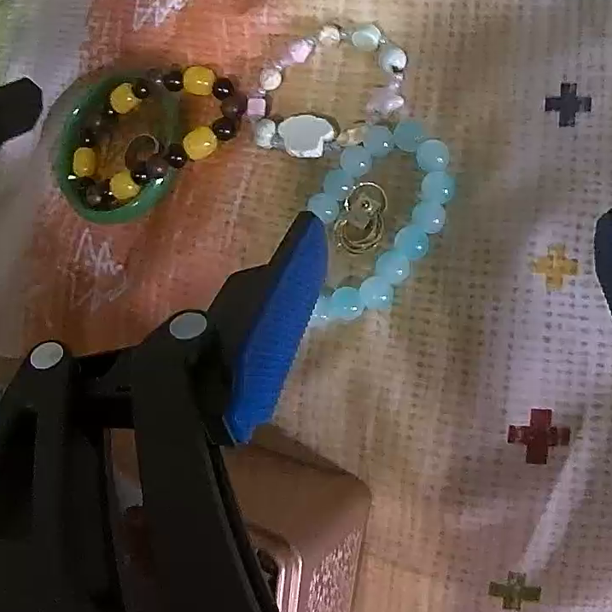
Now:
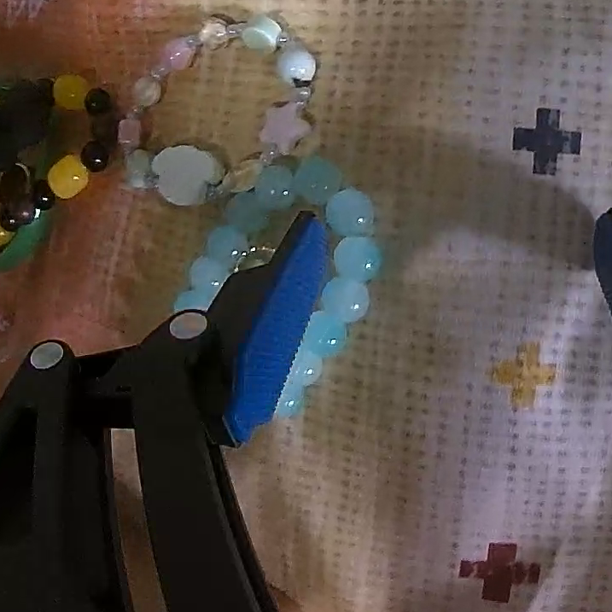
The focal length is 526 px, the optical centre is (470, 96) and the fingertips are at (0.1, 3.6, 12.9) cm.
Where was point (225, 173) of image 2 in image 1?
[338, 134]
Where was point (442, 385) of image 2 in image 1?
[495, 276]
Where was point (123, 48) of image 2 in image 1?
[246, 47]
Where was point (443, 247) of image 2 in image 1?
[497, 179]
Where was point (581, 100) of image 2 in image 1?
[591, 76]
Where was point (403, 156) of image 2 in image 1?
[469, 118]
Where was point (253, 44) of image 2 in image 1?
[360, 44]
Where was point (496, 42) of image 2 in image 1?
[532, 41]
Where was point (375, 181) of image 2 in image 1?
[450, 136]
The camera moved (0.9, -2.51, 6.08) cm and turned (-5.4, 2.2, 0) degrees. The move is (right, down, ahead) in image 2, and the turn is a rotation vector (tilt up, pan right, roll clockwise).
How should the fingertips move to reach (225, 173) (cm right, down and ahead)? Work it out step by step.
Same point in image 1: (338, 134)
Lens distortion: too large to triangulate
Estimated depth ≈ 13.1 cm
Right of the camera ≈ -6.6 cm
Down from the camera ≈ 2.1 cm
From the fingertips = (right, down, depth) - fingertips = (-6.6, 2.1, 13.1) - (0.1, 3.6, 12.9) = (-6.7, -1.5, 0.2) cm
Between the fingers? no
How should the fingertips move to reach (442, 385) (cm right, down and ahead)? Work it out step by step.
Same point in image 1: (495, 276)
Lens distortion: too large to triangulate
Estimated depth ≈ 11.1 cm
Right of the camera ≈ -0.7 cm
Down from the camera ≈ 6.9 cm
From the fingertips = (right, down, depth) - fingertips = (-0.7, 6.9, 11.1) - (0.1, 3.6, 12.9) = (-0.8, 3.3, -1.8) cm
Between the fingers? no
